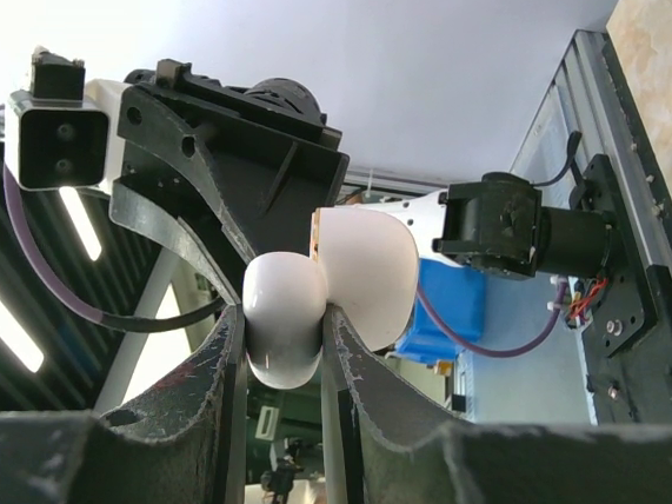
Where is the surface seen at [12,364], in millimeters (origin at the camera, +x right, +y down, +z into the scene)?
(-2006, 697, 3013)

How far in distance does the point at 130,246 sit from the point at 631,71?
13.475 feet

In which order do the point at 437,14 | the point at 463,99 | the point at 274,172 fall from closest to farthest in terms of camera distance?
the point at 274,172 < the point at 437,14 < the point at 463,99

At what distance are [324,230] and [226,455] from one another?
2.58 inches

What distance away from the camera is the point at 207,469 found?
0.074m

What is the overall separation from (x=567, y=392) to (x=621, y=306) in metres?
0.125

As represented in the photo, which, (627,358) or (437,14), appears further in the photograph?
(437,14)

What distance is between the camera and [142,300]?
4.335 metres

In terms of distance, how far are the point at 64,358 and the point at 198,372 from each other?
13.064 feet

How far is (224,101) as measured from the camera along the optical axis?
22.5 cm

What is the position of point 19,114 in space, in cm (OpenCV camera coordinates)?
(-13.9, -6.0, 21.2)

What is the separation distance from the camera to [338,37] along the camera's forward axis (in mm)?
689

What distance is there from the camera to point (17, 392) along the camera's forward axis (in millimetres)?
3111

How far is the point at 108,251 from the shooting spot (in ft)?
12.458

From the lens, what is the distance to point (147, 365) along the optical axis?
422.8cm

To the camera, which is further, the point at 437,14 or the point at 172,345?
the point at 172,345

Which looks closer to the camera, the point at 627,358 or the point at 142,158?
the point at 142,158

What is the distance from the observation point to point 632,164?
492 mm

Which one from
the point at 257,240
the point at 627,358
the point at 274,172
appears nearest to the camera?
the point at 257,240

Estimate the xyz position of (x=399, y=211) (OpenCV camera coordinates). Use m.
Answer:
(0.062, -0.041, 0.513)

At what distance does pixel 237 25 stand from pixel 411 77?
254 millimetres

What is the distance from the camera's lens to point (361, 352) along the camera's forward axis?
0.105 metres

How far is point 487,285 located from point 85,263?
11.068 feet
